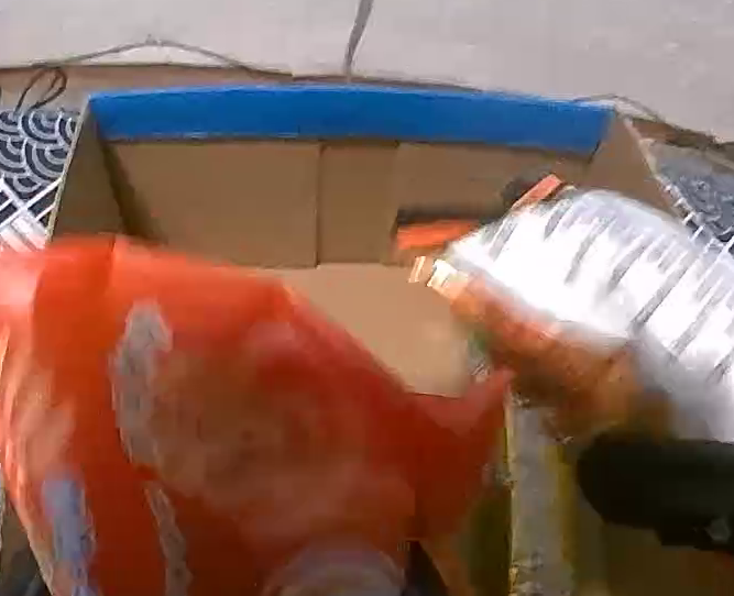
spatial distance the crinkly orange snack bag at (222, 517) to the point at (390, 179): 22.3 cm
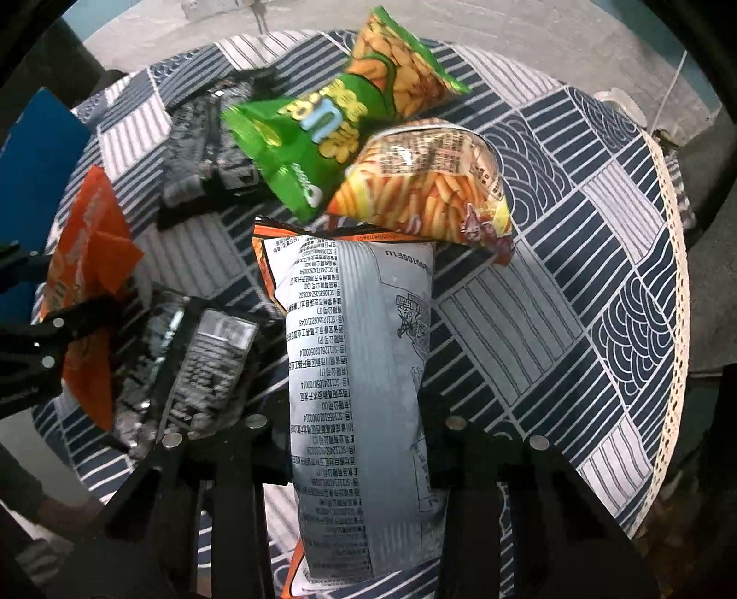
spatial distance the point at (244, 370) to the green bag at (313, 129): 11.9 cm
